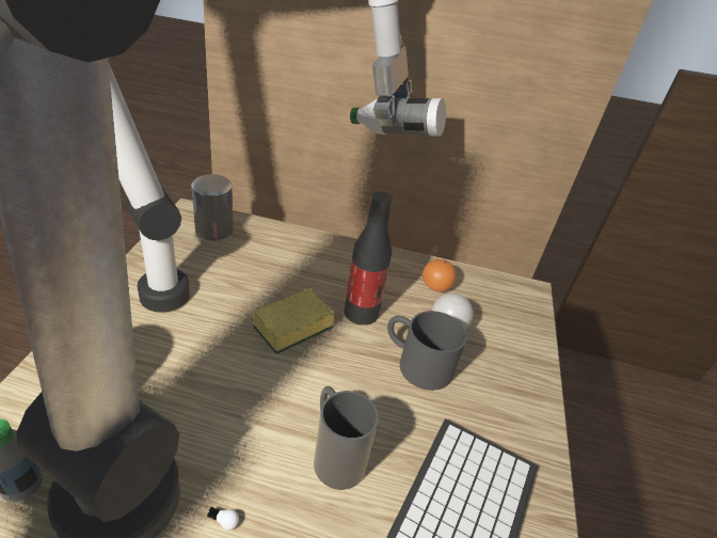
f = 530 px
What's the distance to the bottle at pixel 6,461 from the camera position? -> 21.3 inches
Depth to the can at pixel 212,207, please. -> 37.6 inches
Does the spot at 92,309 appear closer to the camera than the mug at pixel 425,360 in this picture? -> Yes
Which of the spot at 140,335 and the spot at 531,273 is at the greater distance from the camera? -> The spot at 531,273
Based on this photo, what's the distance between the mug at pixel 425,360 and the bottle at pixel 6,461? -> 20.5 inches
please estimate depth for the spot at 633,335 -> 80.1 inches
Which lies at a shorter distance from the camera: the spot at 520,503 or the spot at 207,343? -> The spot at 520,503
